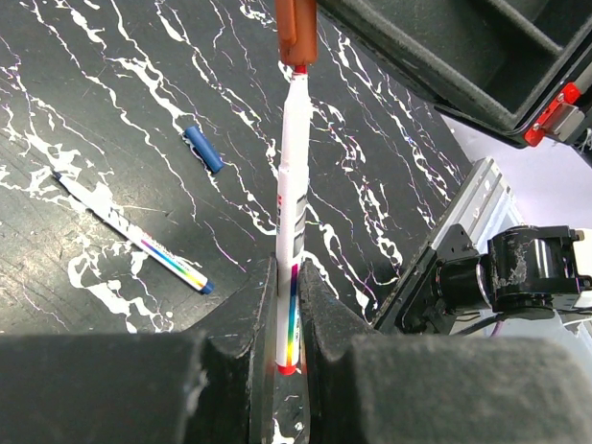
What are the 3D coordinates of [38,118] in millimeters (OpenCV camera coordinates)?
(-175, -71, 252)

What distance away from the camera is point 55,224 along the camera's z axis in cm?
24.1

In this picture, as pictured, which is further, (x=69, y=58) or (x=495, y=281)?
(x=495, y=281)

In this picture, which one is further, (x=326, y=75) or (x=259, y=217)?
(x=326, y=75)

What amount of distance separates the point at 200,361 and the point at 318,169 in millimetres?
364

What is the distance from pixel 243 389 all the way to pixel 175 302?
227 millimetres

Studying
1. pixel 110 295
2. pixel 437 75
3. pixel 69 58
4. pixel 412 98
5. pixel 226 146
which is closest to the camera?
pixel 437 75

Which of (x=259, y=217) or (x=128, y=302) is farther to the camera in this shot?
(x=259, y=217)

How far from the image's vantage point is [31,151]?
24.4 cm

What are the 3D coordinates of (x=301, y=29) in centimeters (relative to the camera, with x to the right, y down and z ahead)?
(0.2, -5.1, 9.9)

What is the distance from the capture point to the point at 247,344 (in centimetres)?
7.2

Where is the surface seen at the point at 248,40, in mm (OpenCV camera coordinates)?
(-49, -187, 387)

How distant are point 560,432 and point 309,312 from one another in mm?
68

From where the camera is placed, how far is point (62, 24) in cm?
27.9

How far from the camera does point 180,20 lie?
343mm

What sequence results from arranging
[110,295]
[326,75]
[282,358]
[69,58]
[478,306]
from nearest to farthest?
[282,358] < [110,295] < [69,58] < [478,306] < [326,75]

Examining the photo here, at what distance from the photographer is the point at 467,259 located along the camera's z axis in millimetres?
431

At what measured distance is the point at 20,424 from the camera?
2.9cm

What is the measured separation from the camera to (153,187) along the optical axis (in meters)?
0.29

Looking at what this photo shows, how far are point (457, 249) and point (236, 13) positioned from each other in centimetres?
39.0

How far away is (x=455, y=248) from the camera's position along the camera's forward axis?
0.50 metres

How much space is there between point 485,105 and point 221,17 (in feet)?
1.12

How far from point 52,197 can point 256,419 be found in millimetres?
230
